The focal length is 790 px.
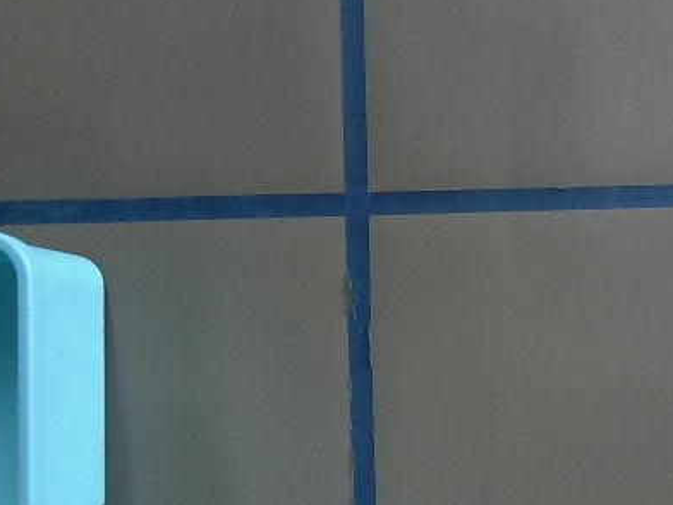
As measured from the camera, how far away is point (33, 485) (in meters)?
0.249

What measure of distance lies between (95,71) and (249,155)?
0.240ft

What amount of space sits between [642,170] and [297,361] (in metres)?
0.176

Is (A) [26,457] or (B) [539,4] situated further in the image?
(B) [539,4]

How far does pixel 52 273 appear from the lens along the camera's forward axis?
0.269 meters

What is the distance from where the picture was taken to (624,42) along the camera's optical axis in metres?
0.344

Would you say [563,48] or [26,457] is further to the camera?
[563,48]

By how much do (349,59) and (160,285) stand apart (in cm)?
12.7

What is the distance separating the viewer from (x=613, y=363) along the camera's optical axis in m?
0.346

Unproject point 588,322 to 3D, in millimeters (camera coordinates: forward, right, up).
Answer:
(346, 112, -31)

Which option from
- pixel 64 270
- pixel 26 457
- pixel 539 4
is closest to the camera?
pixel 26 457

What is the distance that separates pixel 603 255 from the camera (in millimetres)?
345

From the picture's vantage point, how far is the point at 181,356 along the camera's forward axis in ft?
1.142

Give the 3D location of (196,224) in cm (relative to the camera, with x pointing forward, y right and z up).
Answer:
(34.7, -5.9, 1.2)

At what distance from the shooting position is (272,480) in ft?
1.143

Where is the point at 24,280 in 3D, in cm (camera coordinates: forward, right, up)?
(24.4, -9.1, -0.8)

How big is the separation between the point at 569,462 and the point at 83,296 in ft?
0.710

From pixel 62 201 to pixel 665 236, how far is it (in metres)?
0.263

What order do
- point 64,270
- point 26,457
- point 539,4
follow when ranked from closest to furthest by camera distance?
point 26,457
point 64,270
point 539,4

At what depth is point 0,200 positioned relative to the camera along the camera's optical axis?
348 millimetres

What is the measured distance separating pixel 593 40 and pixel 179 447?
25.4 centimetres

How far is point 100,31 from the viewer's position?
1.138 feet
